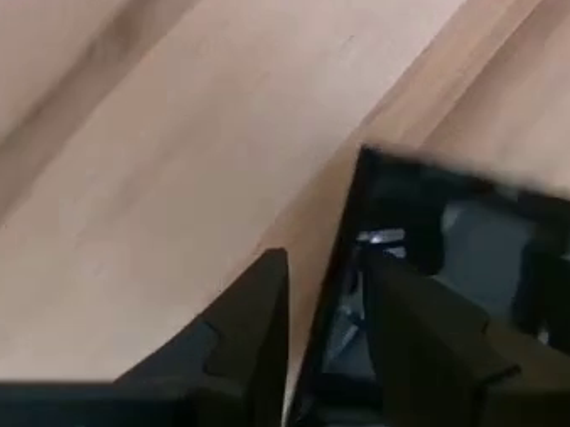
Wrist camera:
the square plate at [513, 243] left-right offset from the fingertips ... 3.7 cm to the right
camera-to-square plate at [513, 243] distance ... 11.0 cm
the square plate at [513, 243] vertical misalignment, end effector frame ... 0.6 cm up
